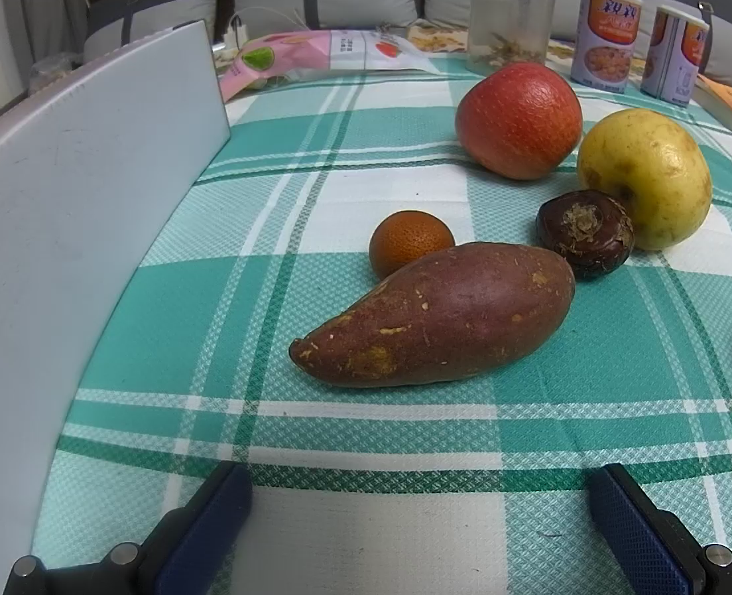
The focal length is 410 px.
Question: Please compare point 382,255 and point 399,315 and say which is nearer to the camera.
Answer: point 399,315

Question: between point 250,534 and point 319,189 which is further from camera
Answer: point 319,189

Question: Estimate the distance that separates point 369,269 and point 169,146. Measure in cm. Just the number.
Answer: 15.1

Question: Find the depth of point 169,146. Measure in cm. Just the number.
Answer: 21.3

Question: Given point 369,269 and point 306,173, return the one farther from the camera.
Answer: point 306,173

